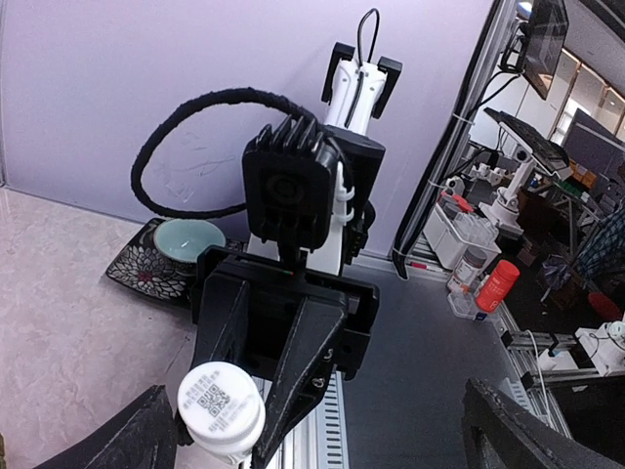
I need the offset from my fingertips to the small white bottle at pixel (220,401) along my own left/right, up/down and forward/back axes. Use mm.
Left 29 mm, up 3 mm and back 1 mm
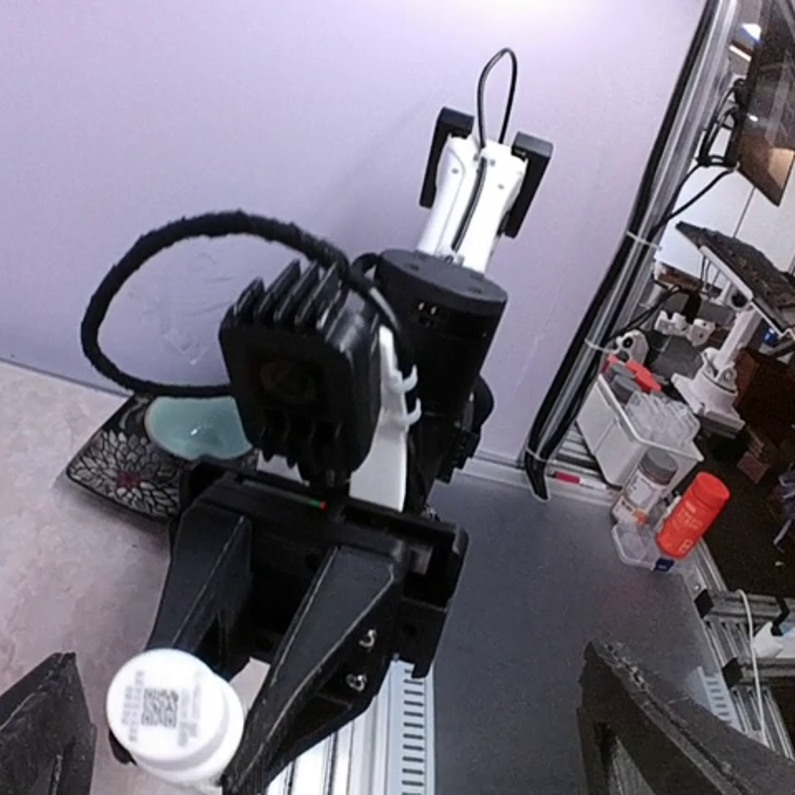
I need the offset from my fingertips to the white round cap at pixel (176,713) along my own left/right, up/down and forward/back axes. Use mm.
Left 31 mm, down 15 mm and forward 3 mm
